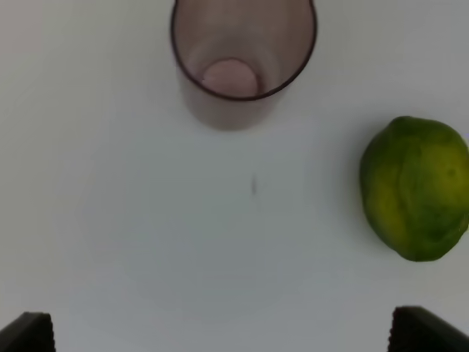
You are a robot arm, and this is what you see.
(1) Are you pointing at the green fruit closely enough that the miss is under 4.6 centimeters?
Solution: No
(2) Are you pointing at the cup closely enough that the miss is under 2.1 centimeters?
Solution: No
